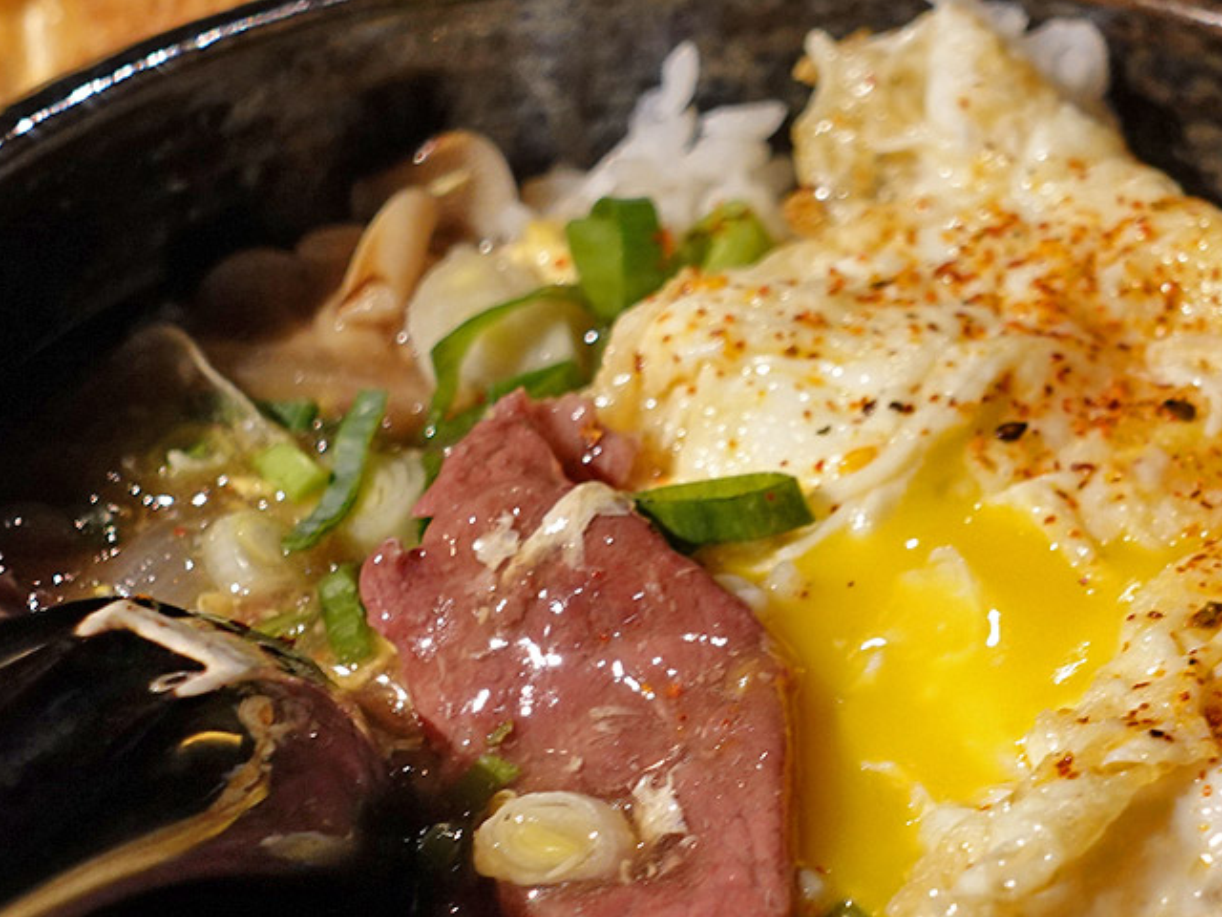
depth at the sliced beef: 23.5 cm
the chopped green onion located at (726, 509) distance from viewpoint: 24.7 cm
